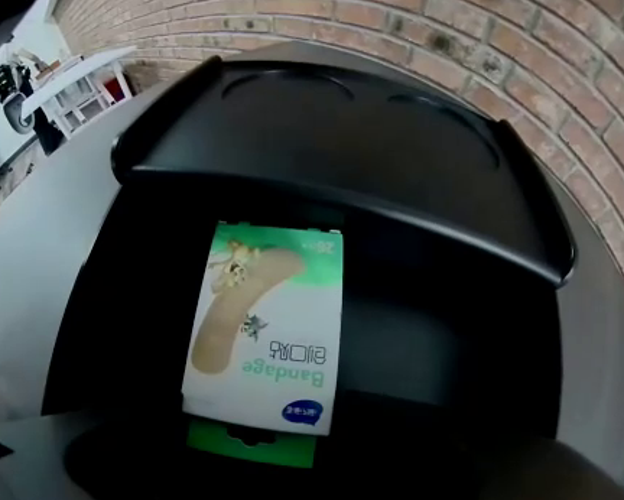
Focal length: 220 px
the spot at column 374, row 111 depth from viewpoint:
125 mm
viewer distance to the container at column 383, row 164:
101 mm
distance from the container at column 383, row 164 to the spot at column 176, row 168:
93 mm
